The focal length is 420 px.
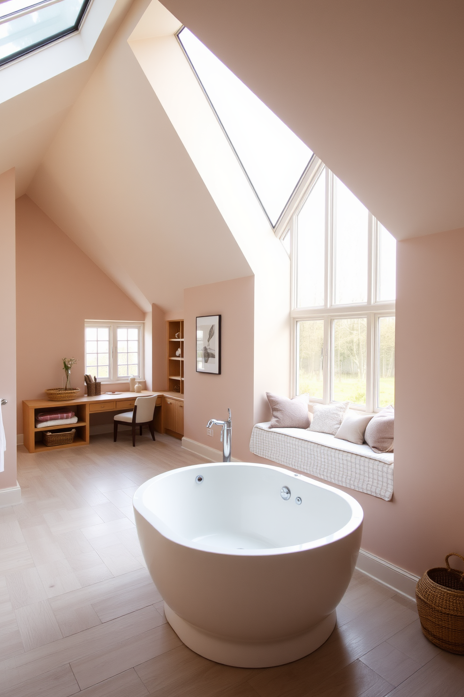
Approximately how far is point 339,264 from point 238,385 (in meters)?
1.60

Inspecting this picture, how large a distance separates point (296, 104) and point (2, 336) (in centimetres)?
320

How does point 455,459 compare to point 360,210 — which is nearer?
point 455,459

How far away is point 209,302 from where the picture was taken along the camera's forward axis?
500cm

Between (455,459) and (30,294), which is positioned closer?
(455,459)

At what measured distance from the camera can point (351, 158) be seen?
2.15 m

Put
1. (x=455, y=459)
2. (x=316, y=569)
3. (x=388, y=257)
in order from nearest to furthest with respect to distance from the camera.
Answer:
(x=316, y=569) < (x=455, y=459) < (x=388, y=257)

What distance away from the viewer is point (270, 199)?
14.2 feet

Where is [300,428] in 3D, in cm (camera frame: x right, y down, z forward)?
(65, 76, 400)

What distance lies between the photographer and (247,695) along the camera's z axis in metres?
1.81

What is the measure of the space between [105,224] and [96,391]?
2.48 m

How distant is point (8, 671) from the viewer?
195cm

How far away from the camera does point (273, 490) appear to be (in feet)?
9.93

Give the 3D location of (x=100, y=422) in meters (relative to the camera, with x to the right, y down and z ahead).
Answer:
(-2.04, 1.15, 6.60)

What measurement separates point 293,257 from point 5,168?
284cm

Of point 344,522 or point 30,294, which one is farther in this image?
point 30,294

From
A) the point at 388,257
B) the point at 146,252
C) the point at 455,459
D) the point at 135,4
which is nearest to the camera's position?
the point at 455,459

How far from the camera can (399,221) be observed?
248cm

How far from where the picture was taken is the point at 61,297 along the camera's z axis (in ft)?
20.2

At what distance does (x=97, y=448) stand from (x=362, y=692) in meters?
4.58

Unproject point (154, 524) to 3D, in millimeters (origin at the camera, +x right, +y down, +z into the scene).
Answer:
(-391, 888, 2145)

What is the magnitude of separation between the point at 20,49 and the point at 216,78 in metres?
1.58

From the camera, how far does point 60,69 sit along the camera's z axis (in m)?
2.99
